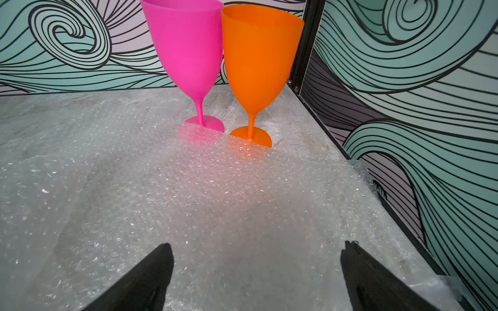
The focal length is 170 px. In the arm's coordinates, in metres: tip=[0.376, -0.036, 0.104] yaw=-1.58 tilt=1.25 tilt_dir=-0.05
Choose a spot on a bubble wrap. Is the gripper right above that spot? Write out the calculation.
Bubble wrap: pixel (256, 213)
Going straight down, the gripper lands at: (241, 290)
Gap right in the picture ≈ 0.015 m
Gap up in the picture ≈ 0.073 m
Picture right, in the arm's axes = (cos(yaw), sin(yaw)) = (cos(-1.58), sin(-1.58)) = (-0.009, -1.000)
Picture up, in the arm's axes = (-sin(yaw), cos(yaw)) = (1.000, -0.009)
Move = gap right × picture right + gap up × picture up = 0.015 × (-0.009, -1.000) + 0.073 × (1.000, -0.009) = (0.073, -0.016) m
Target = tip + move = (0.376, -0.036) + (0.073, -0.016) = (0.449, -0.052) m
Length of the move = √(0.073² + (-0.016)²) = 0.075 m
Lined up (within 0.02 m)? 0.075 ≥ 0.02, so no
